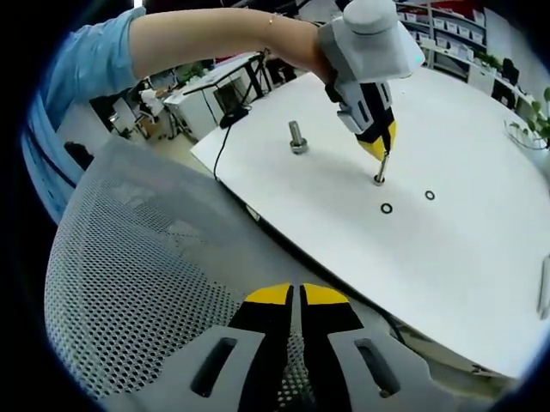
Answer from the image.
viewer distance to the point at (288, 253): 28 centimeters
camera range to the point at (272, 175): 35 centimeters
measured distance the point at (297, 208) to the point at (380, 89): 21 centimeters
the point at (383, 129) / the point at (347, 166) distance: 12 centimeters
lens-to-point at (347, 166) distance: 31 centimeters
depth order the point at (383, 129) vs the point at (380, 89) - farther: the point at (383, 129)
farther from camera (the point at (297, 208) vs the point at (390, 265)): the point at (297, 208)
